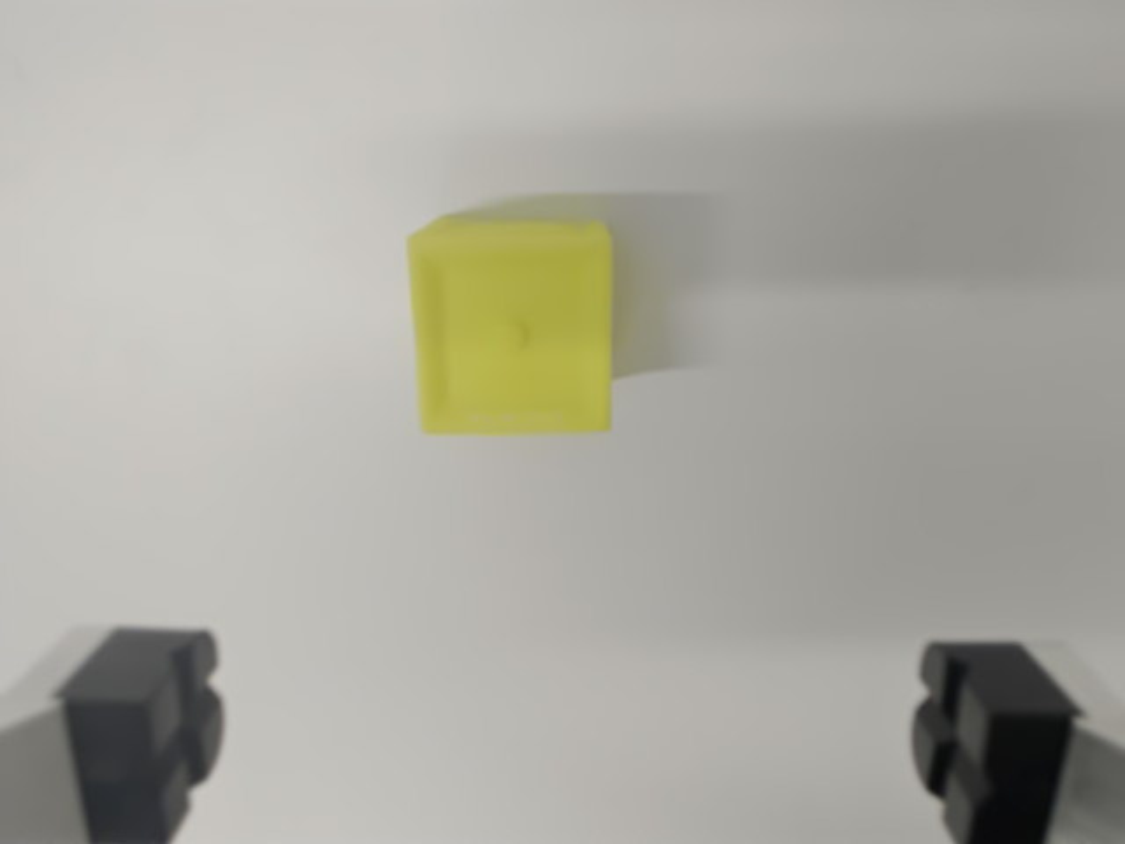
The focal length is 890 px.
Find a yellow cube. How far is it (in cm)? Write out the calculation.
Location: (514, 298)
Edges: (415, 326), (610, 326)
Size in the image = 610 - 415 = 195 px
True size ≈ 5.2 cm
Distance = focal length · true size / size in the image = 890 · 5.2 / 195 = 23.7 cm
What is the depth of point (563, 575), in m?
0.317
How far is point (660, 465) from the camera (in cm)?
30.6
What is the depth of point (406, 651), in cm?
32.5
